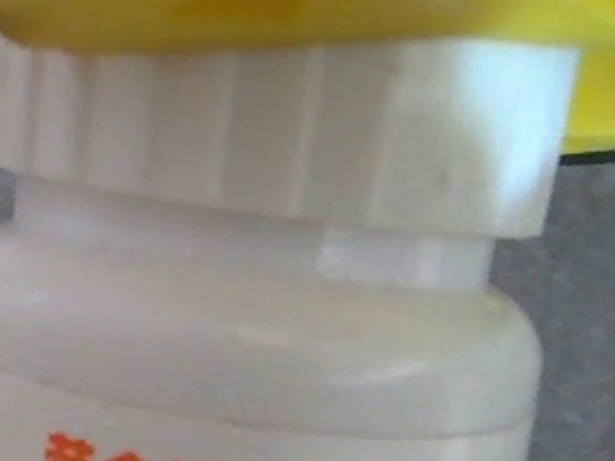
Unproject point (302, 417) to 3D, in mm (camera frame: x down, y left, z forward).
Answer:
(11, 0, 50)

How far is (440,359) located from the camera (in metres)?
0.054

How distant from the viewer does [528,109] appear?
58 millimetres

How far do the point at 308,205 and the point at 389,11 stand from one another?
0.012 meters

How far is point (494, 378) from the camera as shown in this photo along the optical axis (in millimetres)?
57

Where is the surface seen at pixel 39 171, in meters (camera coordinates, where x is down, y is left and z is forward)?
(-0.004, 0.018, 0.056)

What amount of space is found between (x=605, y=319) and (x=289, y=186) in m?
0.395

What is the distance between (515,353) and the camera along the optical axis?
0.060 metres

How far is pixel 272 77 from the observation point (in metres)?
0.051

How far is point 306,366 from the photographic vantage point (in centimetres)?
5.0

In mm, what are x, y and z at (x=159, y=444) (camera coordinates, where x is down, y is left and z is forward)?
(13, 9, 49)

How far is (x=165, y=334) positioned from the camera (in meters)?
0.050

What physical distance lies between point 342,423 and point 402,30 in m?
0.023

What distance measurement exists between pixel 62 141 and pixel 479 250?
0.029 metres

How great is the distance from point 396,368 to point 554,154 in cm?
2.0

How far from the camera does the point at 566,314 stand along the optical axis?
40.9 centimetres

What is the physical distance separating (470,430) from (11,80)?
39mm

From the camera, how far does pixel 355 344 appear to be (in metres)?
0.052
